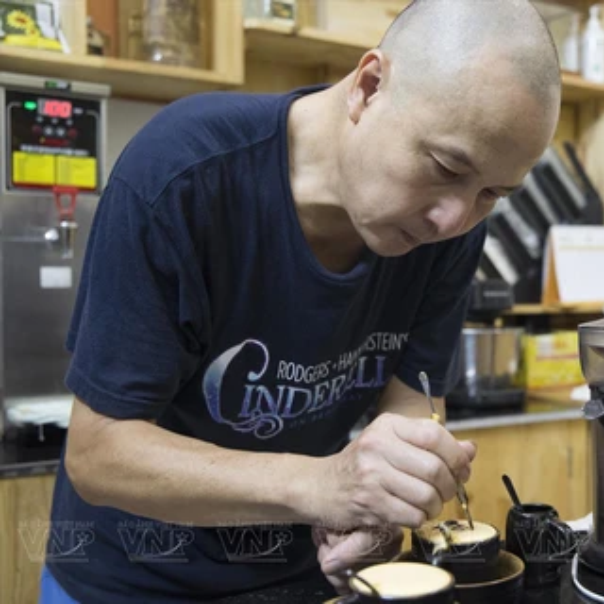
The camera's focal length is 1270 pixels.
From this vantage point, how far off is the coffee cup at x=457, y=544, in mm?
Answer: 1142 millimeters
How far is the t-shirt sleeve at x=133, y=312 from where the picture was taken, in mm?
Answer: 1237 millimeters
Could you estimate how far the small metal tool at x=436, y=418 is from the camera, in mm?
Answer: 1234 millimeters
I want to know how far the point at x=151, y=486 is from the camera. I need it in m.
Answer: 1.24 meters
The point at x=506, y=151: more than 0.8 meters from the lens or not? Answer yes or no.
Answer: yes
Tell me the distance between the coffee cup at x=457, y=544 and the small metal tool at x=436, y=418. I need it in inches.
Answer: 6 inches
